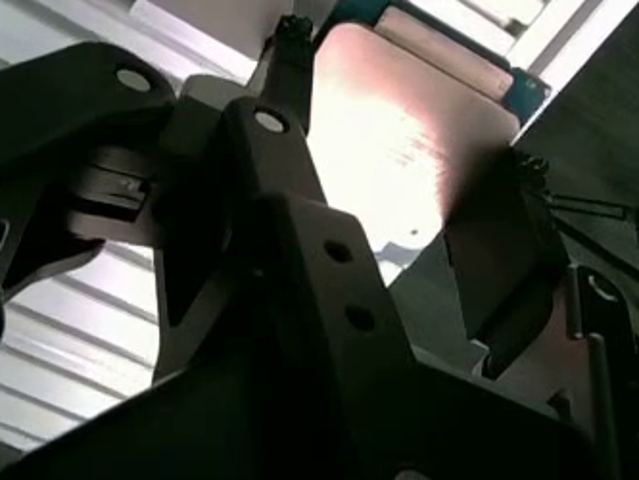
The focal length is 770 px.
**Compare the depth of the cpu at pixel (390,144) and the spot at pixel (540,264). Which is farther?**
cpu at pixel (390,144)

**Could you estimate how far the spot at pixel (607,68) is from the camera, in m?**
1.270

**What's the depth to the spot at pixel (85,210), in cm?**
10.4

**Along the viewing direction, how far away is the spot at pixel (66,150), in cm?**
9.4

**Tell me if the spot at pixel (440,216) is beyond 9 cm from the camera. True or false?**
true

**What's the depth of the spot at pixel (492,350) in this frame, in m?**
0.130

